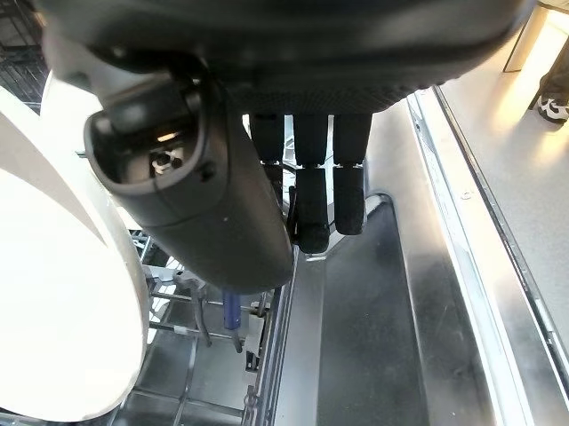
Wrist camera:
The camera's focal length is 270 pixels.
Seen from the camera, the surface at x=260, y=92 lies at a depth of 59 millimetres.
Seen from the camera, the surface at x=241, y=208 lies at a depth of 61 millimetres.
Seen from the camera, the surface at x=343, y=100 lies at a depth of 67 millimetres.
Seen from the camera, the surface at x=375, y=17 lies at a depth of 40 millimetres.
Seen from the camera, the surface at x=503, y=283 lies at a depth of 161 millimetres.
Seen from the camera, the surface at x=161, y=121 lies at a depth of 49 millimetres.
